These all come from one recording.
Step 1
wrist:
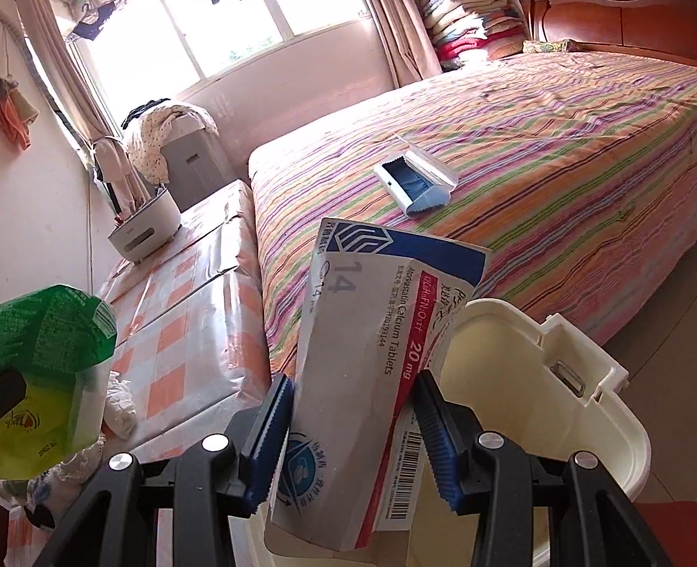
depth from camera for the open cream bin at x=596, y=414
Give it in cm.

14.1 centimeters.

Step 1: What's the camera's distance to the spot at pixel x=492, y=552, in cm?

4.0 centimeters.

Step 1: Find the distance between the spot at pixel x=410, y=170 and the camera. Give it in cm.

43.4 centimeters.

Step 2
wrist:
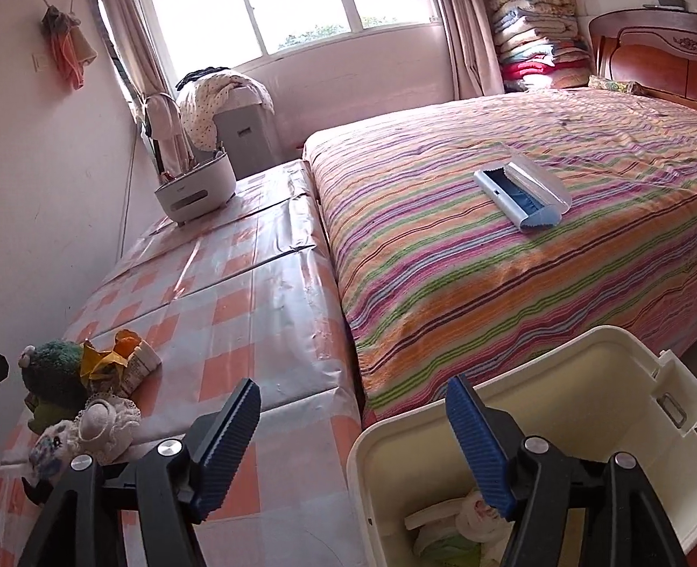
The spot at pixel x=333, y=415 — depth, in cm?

21.0 centimeters.

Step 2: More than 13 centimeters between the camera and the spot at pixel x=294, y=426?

Yes.

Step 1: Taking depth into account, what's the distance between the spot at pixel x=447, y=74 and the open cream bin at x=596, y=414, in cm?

176.4 centimeters.

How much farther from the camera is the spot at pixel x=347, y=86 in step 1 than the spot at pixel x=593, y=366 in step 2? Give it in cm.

226.0 centimeters.

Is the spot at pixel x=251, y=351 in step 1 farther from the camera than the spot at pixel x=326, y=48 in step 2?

No.

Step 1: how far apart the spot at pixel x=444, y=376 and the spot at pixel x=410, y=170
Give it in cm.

30.2 centimeters.

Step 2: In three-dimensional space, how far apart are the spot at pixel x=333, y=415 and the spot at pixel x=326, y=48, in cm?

276.0 centimeters.

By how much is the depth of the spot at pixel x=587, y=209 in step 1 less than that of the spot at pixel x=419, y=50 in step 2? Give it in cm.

188.8 centimeters.

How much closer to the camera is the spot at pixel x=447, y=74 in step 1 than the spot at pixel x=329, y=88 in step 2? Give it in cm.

90.8 centimeters.

